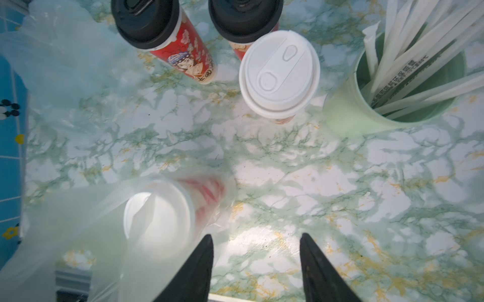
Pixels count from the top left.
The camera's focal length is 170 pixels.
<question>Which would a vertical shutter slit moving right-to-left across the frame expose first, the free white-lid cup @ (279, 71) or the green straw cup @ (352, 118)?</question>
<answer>the green straw cup</answer>
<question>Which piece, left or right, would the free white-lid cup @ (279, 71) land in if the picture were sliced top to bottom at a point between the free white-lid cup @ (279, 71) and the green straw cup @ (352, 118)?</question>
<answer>left</answer>
